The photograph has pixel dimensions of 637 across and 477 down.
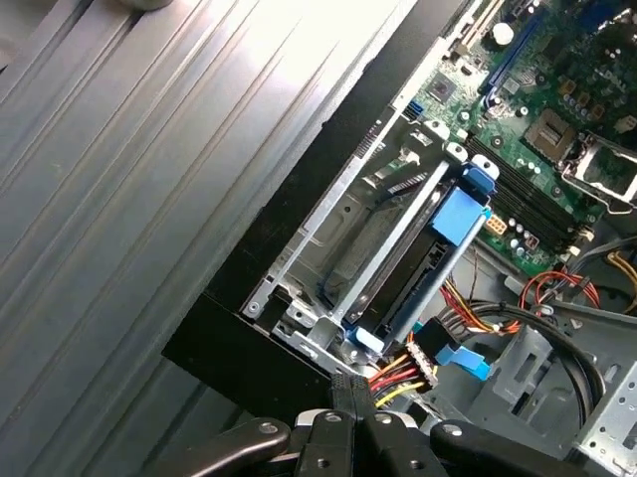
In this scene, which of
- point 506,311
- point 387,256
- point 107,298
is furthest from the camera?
point 107,298

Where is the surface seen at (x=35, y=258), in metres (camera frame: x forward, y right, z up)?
(0.339, -0.246, -0.013)

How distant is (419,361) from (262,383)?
0.08m

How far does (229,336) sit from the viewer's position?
18.4cm

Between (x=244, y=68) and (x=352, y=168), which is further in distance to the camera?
(x=244, y=68)

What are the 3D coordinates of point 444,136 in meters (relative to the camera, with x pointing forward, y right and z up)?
(0.210, 0.067, 0.057)

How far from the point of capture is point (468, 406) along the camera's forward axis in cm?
37.1

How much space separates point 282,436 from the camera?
0.10 m

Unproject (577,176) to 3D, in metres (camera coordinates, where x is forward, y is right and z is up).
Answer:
(0.364, 0.242, 0.063)

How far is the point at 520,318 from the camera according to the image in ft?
1.03

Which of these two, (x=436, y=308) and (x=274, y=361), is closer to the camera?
(x=274, y=361)

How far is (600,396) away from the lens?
24.6 centimetres

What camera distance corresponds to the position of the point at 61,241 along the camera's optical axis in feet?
1.12

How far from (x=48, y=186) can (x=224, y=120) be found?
163 mm

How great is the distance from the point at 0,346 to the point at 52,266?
8.0cm

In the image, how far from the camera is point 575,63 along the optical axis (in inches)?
14.63

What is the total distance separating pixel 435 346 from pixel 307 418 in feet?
0.22

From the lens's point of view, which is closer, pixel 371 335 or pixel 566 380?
pixel 371 335

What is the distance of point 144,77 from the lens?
0.35 meters

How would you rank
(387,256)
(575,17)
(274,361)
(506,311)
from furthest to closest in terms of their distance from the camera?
(575,17), (506,311), (387,256), (274,361)

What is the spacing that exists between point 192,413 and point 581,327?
1.113 feet

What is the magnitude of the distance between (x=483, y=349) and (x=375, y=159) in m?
0.22

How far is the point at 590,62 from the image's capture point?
373 mm
